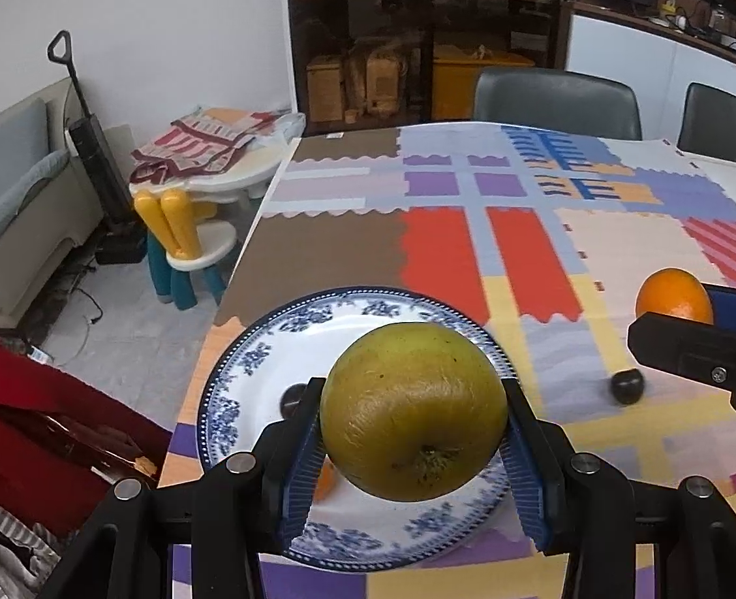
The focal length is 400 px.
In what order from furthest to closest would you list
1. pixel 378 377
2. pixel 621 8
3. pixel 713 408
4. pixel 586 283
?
pixel 621 8 > pixel 586 283 > pixel 713 408 > pixel 378 377

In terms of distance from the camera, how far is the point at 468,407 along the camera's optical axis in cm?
8.5

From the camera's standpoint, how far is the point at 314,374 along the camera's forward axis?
0.28 m

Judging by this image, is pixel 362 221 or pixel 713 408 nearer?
pixel 713 408

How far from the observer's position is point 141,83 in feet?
4.47

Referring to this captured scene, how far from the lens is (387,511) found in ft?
0.68

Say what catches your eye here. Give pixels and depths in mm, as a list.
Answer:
- dark plum (628,385): 232 mm
- large green-yellow fruit (414,420): 83 mm
- blue-and-white plate (378,307): 321 mm

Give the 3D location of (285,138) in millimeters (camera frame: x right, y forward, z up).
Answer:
(-274, 1197, 510)

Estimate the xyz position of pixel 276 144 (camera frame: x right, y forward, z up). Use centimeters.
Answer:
(-30.2, 120.2, 49.3)

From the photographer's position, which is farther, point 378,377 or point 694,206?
point 694,206

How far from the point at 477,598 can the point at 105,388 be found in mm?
1398

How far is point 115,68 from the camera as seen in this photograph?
4.241 ft

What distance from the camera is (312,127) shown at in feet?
4.20

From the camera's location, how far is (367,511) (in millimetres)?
209

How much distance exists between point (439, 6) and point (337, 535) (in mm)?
1424

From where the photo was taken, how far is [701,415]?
0.22 metres

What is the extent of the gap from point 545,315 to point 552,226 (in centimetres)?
14.3

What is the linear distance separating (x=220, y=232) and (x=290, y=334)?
1106 mm
